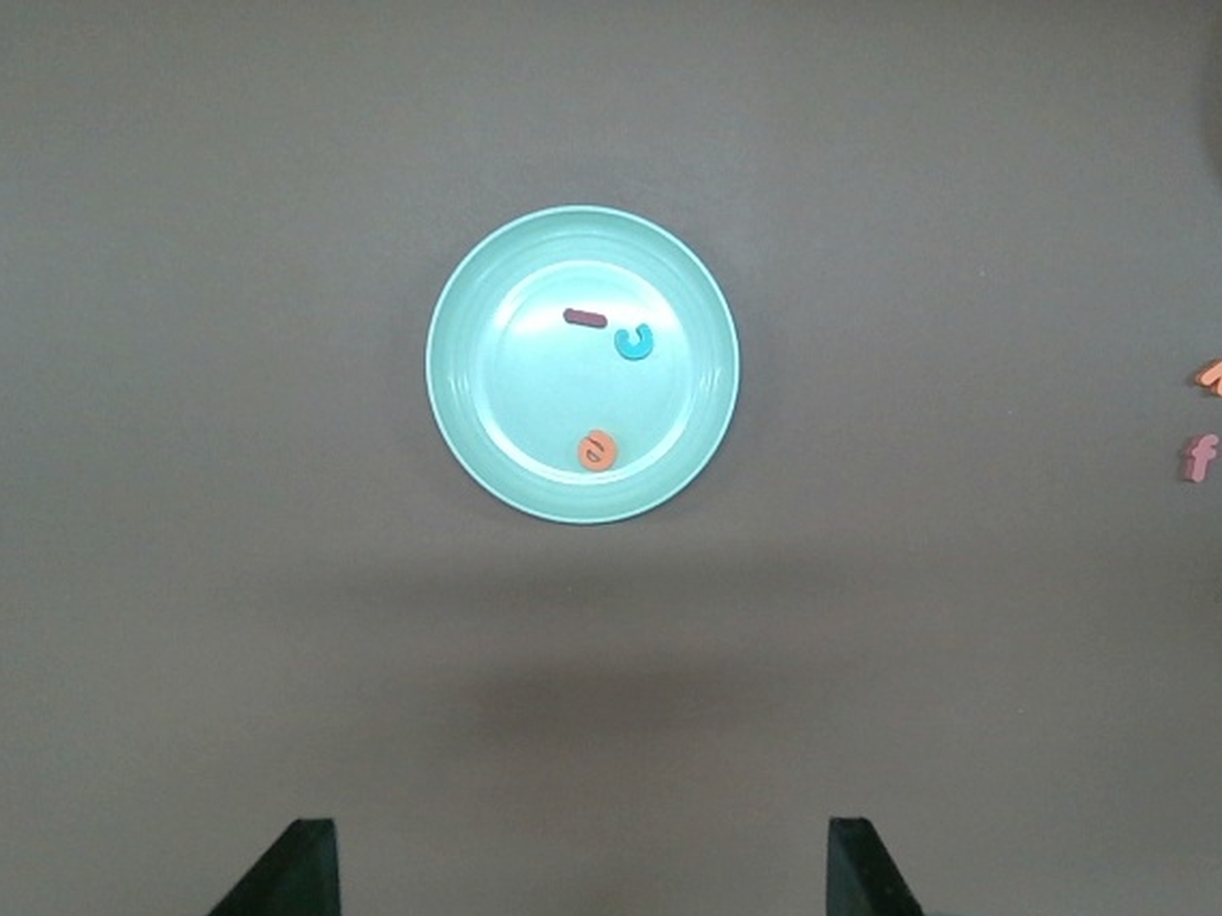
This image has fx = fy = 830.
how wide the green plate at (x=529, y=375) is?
~19.7 centimetres.
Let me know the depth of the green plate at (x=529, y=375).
~54.1 centimetres.
